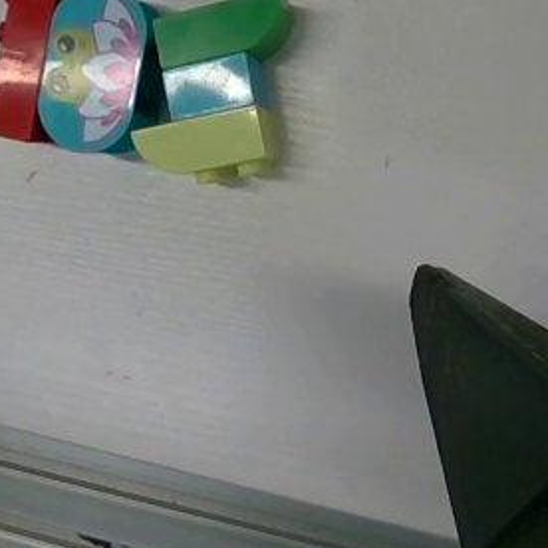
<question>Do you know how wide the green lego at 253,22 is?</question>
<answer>roughly 1.9 centimetres</answer>
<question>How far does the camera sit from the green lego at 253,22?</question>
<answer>roughly 27.3 centimetres</answer>
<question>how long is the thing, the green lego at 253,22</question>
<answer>roughly 4.9 centimetres</answer>
